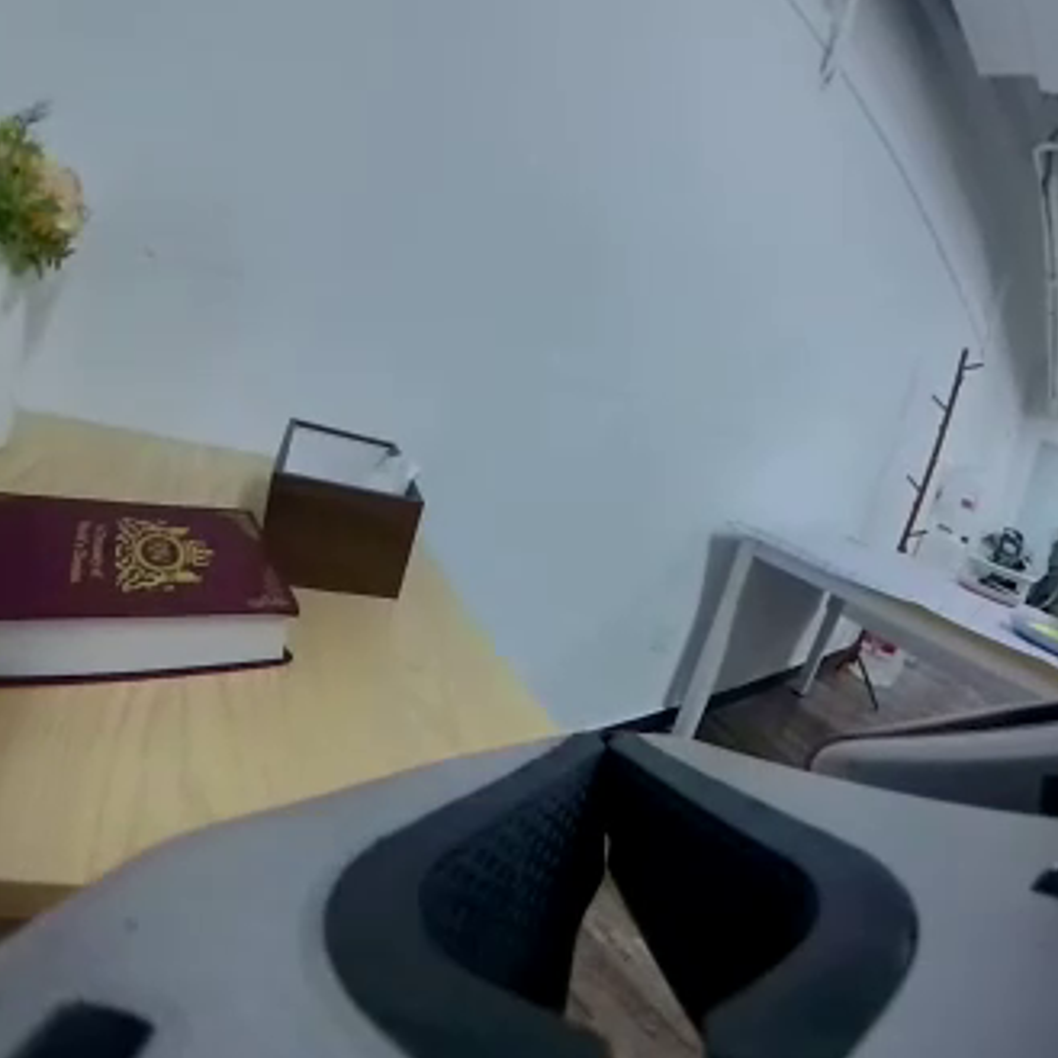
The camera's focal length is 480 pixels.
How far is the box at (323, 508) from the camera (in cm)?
38.5
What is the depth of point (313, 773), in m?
0.216
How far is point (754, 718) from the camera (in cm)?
167.1
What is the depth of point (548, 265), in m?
0.778
